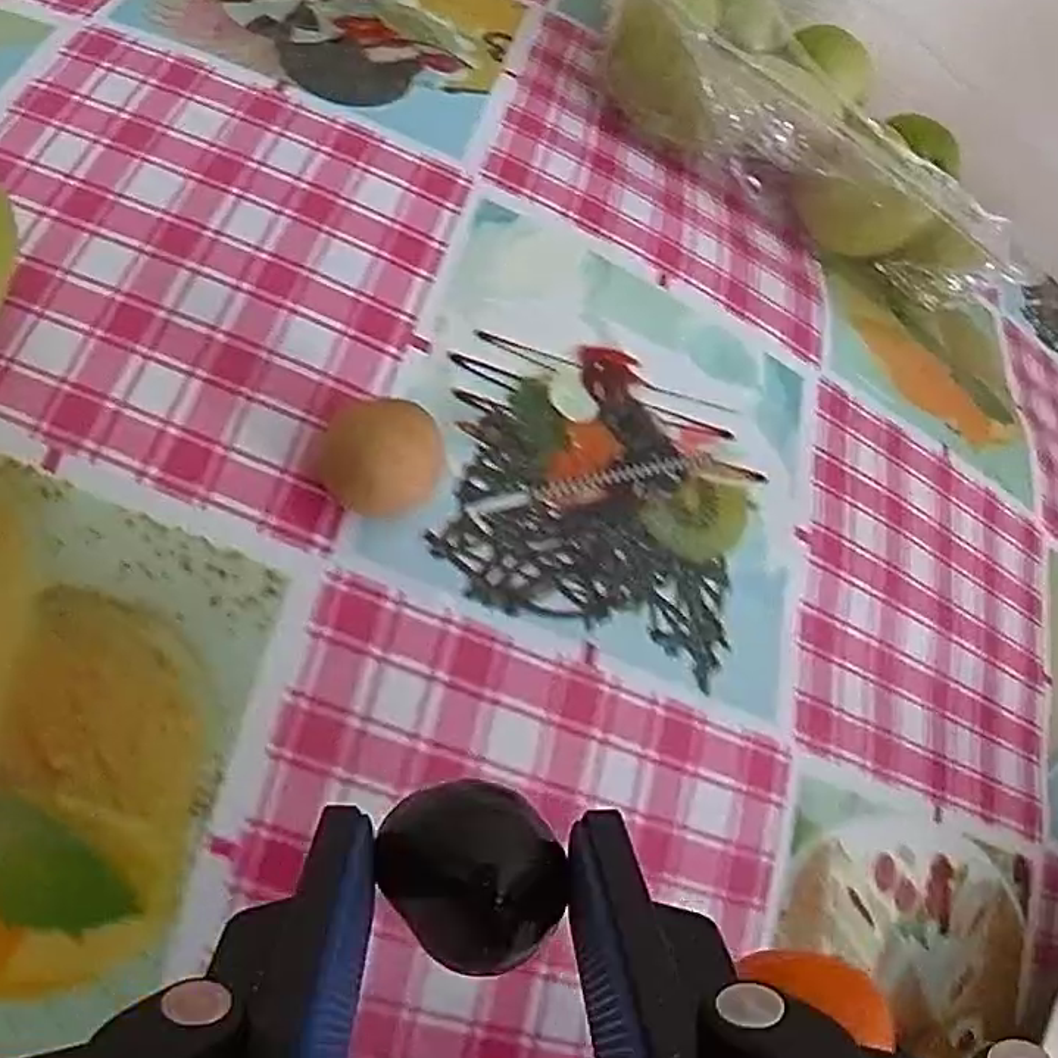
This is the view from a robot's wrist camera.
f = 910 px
How wide do my fingers need to spread to hold the dark plum at [473, 880]? Answer in millimeters. Number only. 23
depth of the dark plum at [473, 880]
Answer in millimeters. Number only. 110
